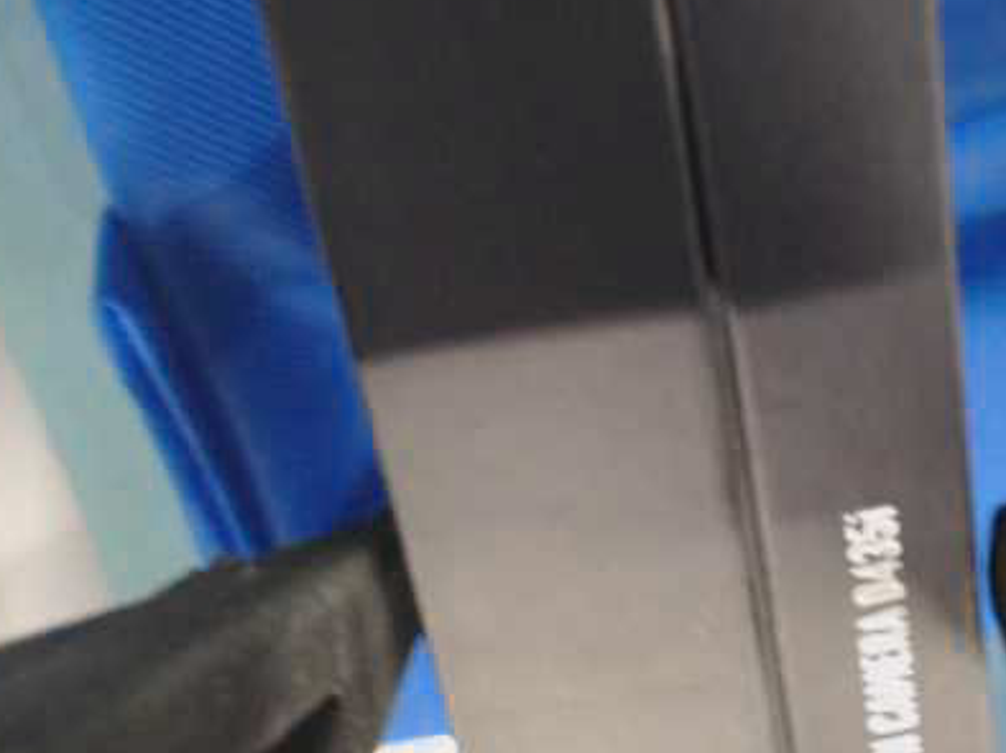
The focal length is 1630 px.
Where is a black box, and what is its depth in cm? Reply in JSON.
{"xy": [652, 465], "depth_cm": 13.9}
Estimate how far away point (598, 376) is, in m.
0.134
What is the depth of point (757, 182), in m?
0.127
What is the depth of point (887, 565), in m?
0.147
